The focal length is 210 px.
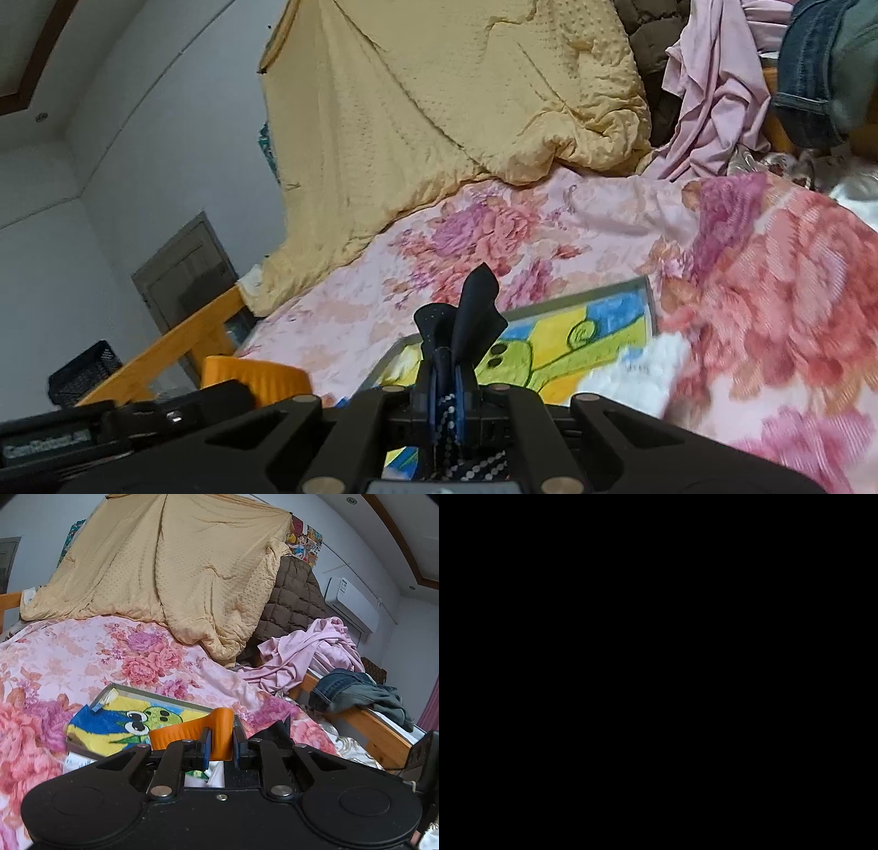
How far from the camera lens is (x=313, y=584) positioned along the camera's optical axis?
1.030 meters

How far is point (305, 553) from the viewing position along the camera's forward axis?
51.94 inches

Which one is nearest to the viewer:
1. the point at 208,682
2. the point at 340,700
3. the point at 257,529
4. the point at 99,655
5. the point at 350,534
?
the point at 340,700

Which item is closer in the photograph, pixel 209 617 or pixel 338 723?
pixel 338 723

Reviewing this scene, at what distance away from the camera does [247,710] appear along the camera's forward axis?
0.615m

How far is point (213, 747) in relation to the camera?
0.426 feet

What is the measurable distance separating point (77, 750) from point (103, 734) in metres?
0.091

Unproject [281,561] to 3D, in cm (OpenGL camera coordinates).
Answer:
(30.0, 61.1, -87.2)

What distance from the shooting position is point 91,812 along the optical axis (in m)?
0.042

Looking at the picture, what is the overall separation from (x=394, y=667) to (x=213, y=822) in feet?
10.463

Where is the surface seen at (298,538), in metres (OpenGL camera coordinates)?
(0.601, 1.147, -1.235)

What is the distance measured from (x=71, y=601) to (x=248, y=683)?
854 millimetres

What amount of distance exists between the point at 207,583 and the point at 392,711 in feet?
3.363

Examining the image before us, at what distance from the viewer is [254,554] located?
985 mm

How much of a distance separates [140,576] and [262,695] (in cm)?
79.9

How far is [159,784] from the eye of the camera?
0.063 m

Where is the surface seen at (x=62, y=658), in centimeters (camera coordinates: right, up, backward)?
(-46.7, 7.3, -46.0)

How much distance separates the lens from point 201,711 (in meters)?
0.543

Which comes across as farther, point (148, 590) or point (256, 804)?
point (148, 590)

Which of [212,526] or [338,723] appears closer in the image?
[338,723]

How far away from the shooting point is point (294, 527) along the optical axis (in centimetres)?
118.2

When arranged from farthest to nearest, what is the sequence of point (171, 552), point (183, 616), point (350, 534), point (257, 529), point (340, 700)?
point (350, 534), point (257, 529), point (171, 552), point (183, 616), point (340, 700)

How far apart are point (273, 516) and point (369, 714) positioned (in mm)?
1459
